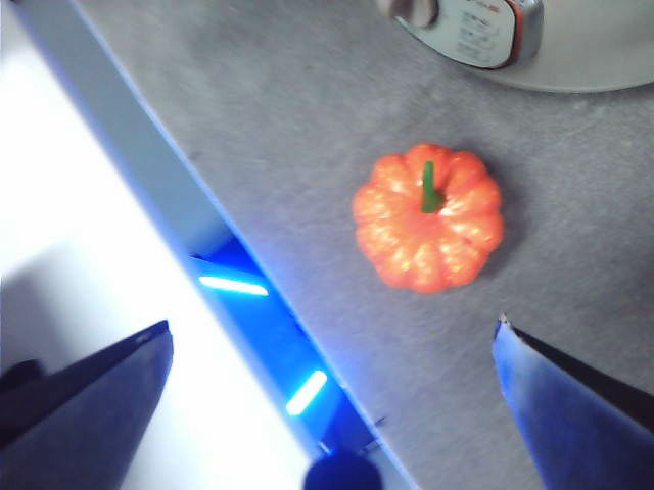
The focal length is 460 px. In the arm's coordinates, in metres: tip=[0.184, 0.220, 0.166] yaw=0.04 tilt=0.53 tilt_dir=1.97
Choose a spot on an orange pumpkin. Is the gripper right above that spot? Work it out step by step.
Orange pumpkin: pixel (427, 216)
Spot straight below the gripper: (382, 315)
Offset right in the picture ~ 0.028 m
Offset up in the picture ~ 0.053 m
Picture right, in the arm's axes = (cos(yaw), sin(yaw)) = (cos(0.04), sin(0.04)) = (0.999, 0.040)
Picture up, in the arm's axes = (-sin(yaw), cos(yaw)) = (-0.040, 0.999)
Move = offset right * picture right + offset up * picture up = 0.028 * (0.999, 0.040) + 0.053 * (-0.040, 0.999) = (0.026, 0.054) m
Goal = tip + move = (0.184, 0.220) + (0.026, 0.054) = (0.210, 0.274) m
Distance to move = sqrt(0.026**2 + 0.054**2) = 0.060 m
Lined up (within 0.02 m)? 0.060 >= 0.02, so no
